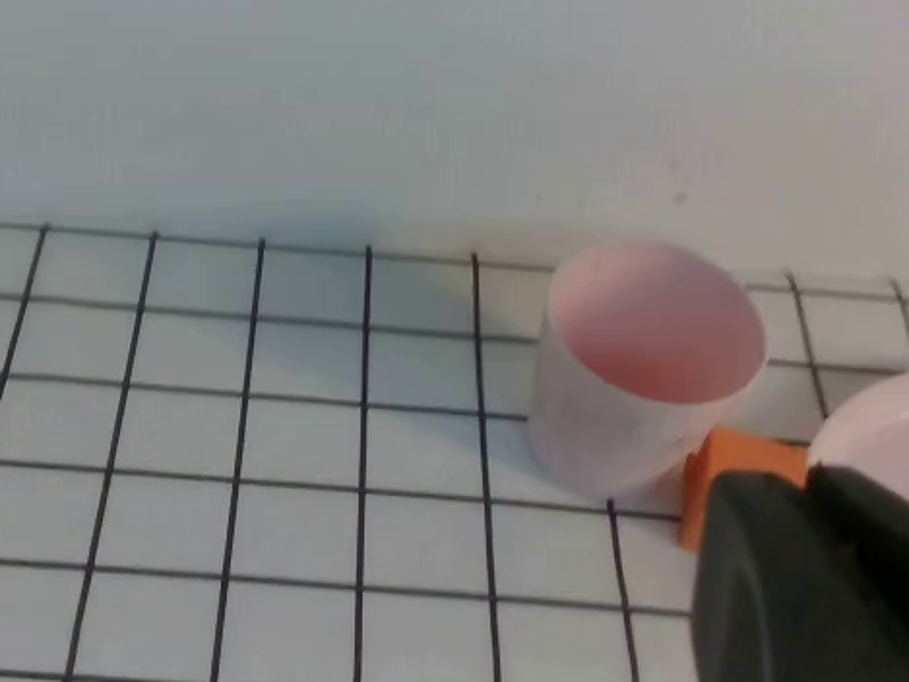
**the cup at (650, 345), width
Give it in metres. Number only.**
0.075

